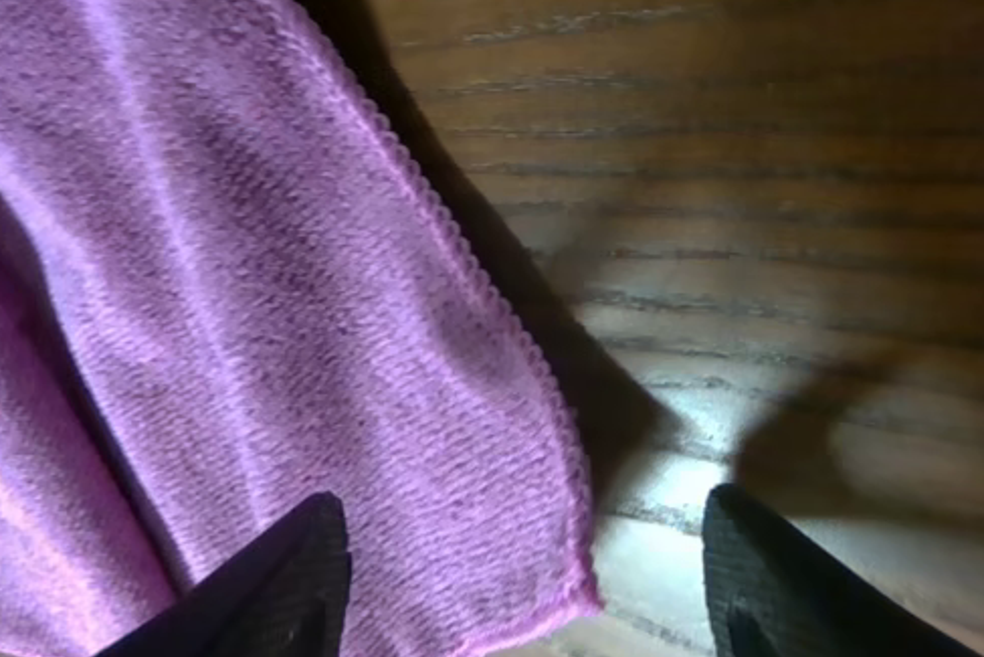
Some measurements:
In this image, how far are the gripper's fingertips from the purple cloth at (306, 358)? About 4.9 cm.
